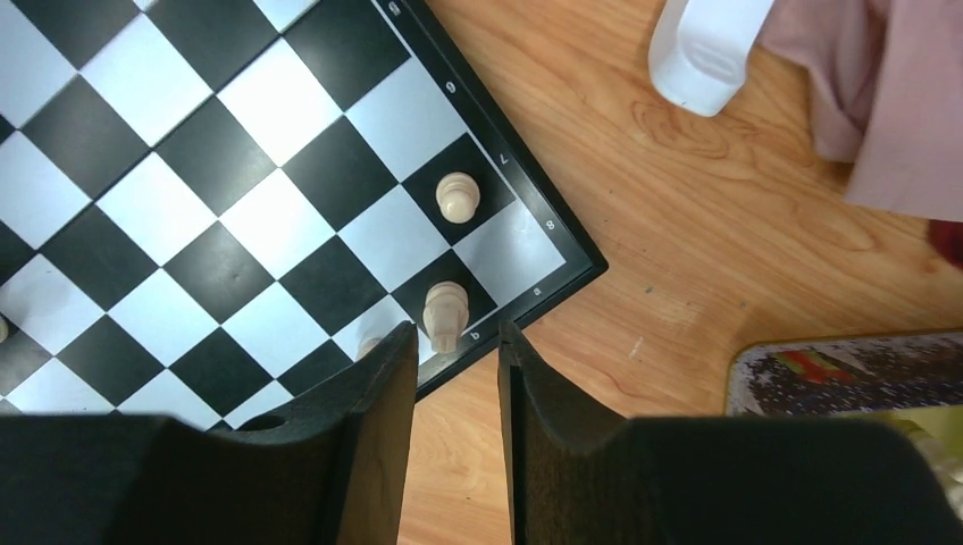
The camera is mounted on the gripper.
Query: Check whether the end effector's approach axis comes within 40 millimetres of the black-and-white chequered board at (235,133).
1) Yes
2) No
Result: 2
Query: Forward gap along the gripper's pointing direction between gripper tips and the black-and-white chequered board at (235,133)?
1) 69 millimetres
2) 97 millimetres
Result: 1
